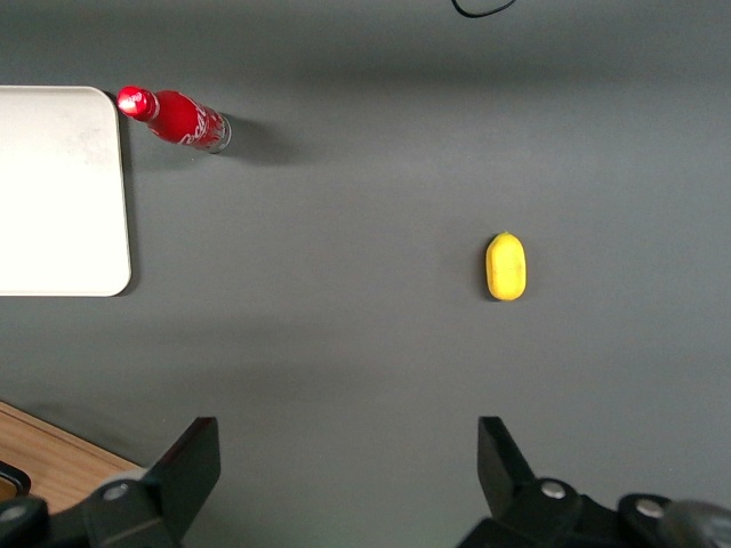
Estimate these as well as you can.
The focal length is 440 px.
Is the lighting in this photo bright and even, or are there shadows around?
The lighting is soft and somewhat dim, with visible shadows beside the objects.
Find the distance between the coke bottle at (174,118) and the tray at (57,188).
approx 26 cm
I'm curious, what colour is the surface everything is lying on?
Plain grey
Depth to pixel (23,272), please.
That's 59 cm.
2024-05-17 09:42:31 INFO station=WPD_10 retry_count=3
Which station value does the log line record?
The log line records the station as WPD_10.
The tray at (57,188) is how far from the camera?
About 57 cm from the camera.
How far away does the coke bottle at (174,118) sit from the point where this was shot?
42 cm or so.
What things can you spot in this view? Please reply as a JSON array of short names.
["bottle", "flat tray or board", "small rounded object", "wooden item with a dark handle", "gripper jaws", "piece of cable"]
